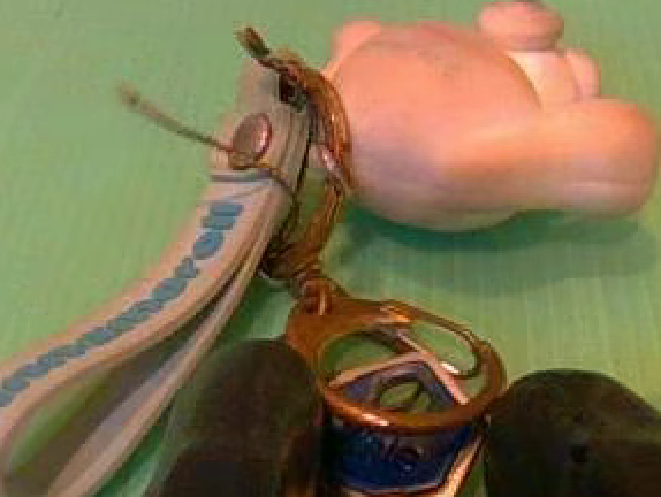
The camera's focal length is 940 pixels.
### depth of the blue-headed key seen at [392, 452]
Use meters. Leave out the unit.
0.102

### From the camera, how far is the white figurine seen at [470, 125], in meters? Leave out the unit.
0.107

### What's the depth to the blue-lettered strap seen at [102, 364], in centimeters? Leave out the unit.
10.1

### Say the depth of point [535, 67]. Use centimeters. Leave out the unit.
11.6

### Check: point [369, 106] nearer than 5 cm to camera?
no

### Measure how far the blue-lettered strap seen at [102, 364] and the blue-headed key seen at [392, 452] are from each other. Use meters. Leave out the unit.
0.033

